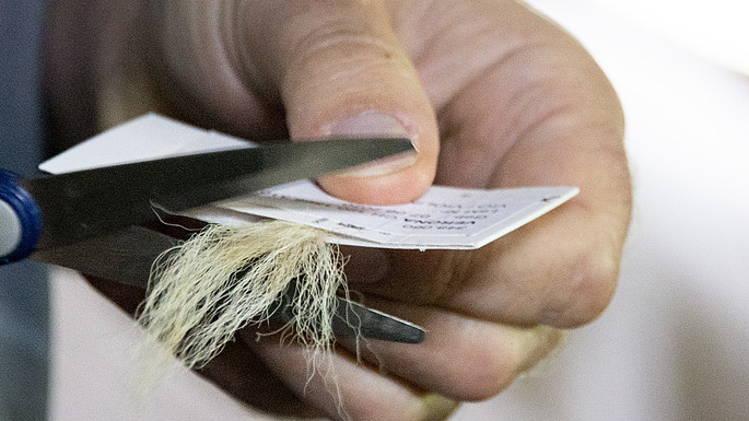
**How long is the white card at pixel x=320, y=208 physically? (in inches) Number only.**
3.8

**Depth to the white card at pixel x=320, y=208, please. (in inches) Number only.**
8.8

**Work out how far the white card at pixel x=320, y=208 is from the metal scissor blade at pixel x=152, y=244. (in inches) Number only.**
1.3

